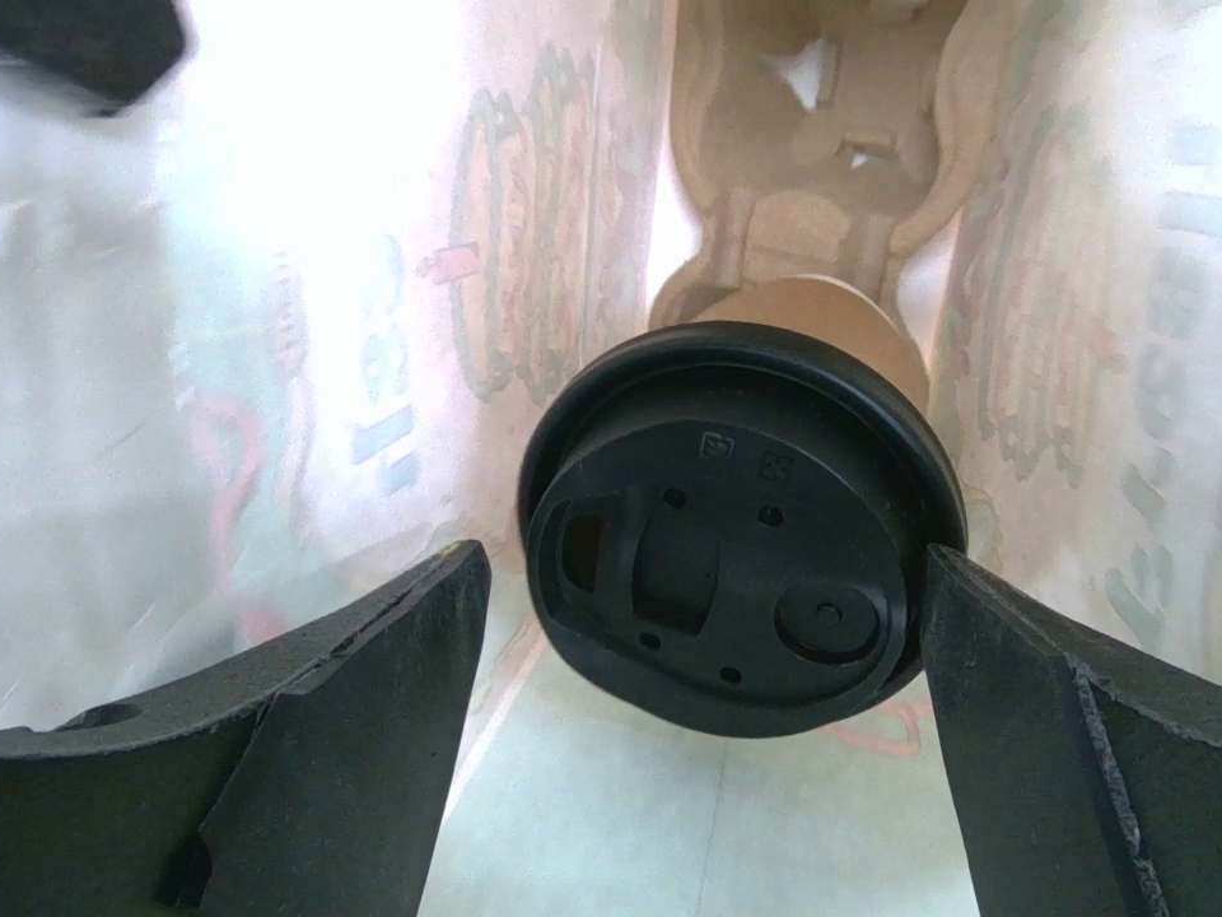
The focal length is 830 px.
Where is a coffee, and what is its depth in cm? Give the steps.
Position in the image: (741, 526)
Edge pixels: (530, 583), (946, 458)
Apparent span = √((946 − 530)² + (583 − 458)²) = 434 px
Real span ≈ 8.0 cm
Distance = focal length × real span ÷ apparent span = 830 × 8.0 ÷ 434 = 15.3 cm
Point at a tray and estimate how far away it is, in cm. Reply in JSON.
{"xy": [819, 144], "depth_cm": 28.4}
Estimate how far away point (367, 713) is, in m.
0.10
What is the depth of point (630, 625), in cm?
15.6
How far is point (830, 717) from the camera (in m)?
0.15
